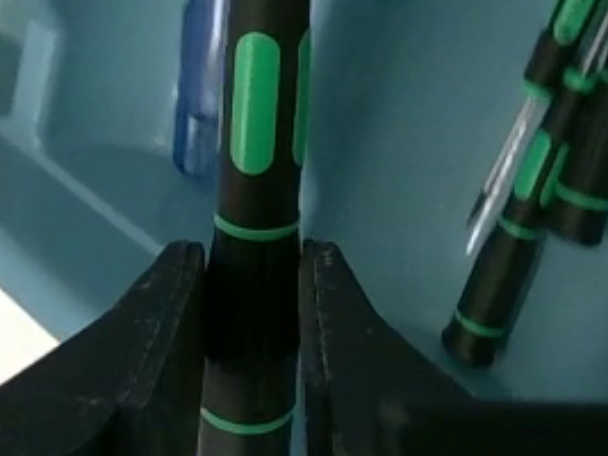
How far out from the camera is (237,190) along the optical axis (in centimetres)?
13.3

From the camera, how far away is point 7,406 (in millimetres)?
81

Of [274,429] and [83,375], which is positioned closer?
[83,375]

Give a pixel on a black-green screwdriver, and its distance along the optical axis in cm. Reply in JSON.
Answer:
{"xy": [256, 178], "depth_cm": 13.1}

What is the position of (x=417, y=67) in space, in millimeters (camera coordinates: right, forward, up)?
(33, 255, 47)

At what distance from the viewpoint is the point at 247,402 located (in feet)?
0.470

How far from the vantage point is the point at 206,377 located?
144 millimetres

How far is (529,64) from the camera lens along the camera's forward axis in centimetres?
25.4

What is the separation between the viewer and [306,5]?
12.4 centimetres

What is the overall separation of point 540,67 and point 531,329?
8.3 centimetres

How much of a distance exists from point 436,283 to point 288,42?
18.1cm

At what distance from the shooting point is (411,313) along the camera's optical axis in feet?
0.982

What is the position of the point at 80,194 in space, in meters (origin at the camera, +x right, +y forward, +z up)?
(-0.081, 0.323, 0.012)

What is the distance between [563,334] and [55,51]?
19.9cm

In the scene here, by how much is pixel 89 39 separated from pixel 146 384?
0.836ft

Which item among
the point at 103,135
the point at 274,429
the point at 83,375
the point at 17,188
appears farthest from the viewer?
the point at 103,135

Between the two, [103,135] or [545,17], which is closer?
[545,17]

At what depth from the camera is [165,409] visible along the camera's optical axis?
0.311ft
